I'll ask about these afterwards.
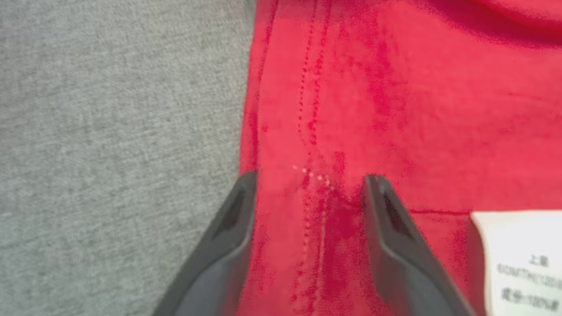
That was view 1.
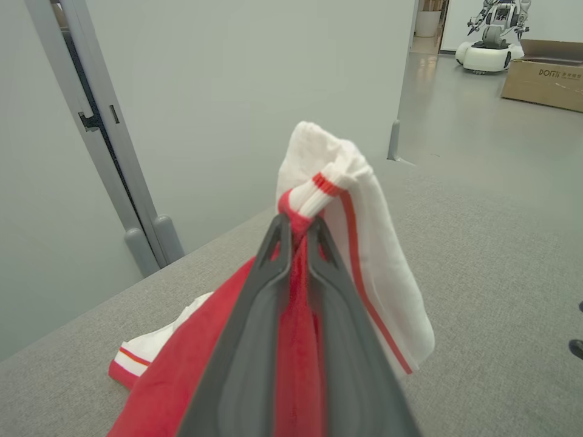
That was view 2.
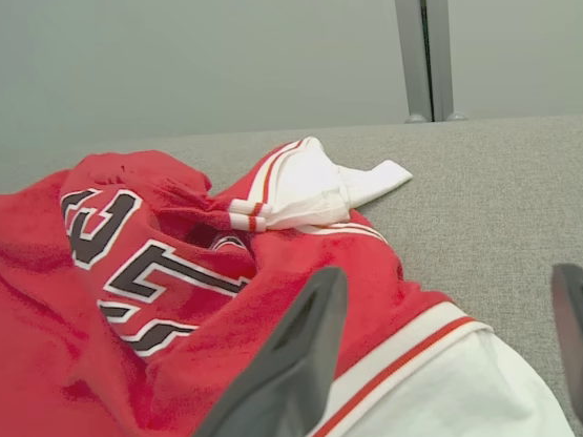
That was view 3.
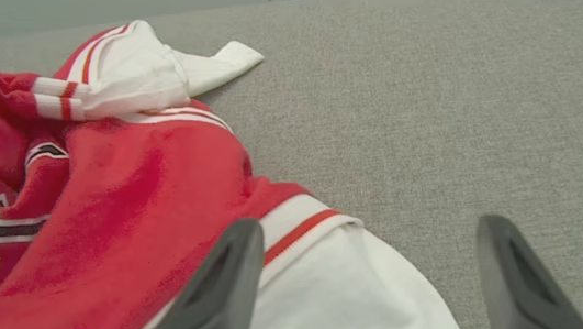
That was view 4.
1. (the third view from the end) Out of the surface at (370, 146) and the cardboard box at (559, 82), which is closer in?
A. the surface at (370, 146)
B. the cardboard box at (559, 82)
A
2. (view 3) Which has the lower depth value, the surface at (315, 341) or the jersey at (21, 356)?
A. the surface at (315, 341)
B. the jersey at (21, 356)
A
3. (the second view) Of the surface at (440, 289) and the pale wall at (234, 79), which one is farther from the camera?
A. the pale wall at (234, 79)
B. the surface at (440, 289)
A
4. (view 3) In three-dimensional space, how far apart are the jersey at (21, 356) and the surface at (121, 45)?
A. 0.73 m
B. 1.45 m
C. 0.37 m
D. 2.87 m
A
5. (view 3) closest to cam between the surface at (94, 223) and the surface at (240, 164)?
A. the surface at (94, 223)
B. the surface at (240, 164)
A
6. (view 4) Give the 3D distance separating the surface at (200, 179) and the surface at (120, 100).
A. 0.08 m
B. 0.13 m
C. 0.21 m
A
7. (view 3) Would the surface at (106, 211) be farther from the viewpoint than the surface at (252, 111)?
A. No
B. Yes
A
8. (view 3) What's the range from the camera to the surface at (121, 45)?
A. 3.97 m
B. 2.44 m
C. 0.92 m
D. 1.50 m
C
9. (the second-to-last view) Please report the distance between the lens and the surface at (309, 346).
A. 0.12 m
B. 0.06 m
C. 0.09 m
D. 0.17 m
C
